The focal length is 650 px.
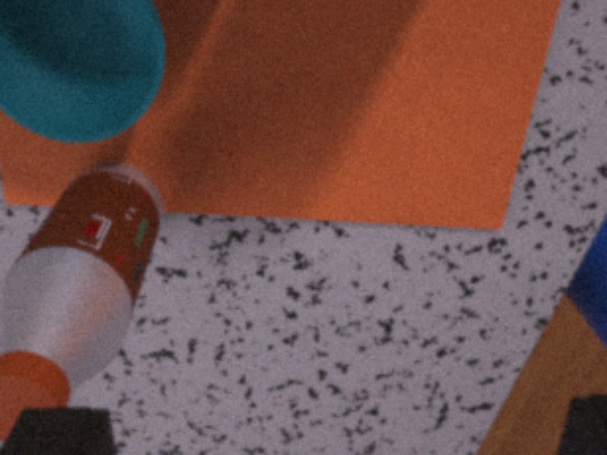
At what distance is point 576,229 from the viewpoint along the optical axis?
37.4 cm

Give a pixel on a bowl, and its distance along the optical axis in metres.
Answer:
(64, 40), 0.306 metres

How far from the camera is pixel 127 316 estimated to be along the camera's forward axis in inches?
10.07

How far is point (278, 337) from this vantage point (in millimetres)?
397

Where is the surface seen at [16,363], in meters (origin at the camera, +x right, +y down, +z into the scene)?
(-0.093, 0.044, 0.203)

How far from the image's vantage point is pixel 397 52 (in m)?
0.32

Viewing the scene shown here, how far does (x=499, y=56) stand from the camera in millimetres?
327

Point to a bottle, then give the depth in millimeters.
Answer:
[67, 294], 231 millimeters

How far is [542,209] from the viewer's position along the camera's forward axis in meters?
0.37

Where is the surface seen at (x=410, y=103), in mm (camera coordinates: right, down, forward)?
(53, -62, 335)

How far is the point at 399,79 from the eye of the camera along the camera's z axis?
329mm

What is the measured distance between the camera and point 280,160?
34.4cm
